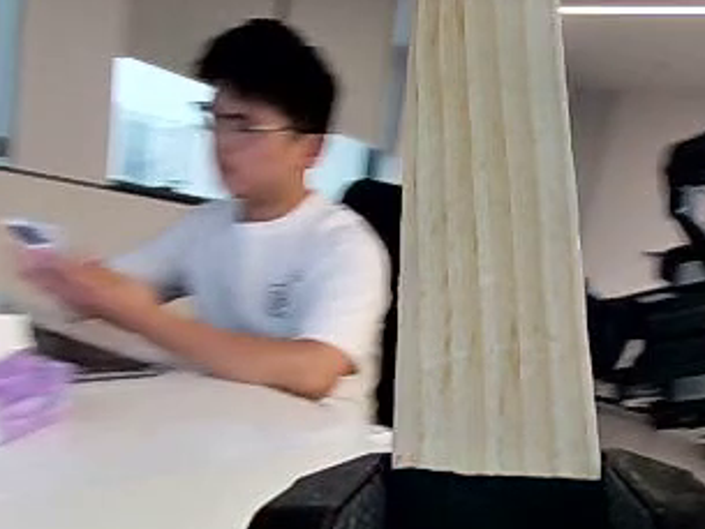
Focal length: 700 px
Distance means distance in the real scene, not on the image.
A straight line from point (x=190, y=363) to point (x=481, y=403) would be 1.07 meters long.
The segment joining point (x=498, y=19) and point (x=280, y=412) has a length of 0.87 meters.
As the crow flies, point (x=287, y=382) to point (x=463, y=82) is 0.99 meters.
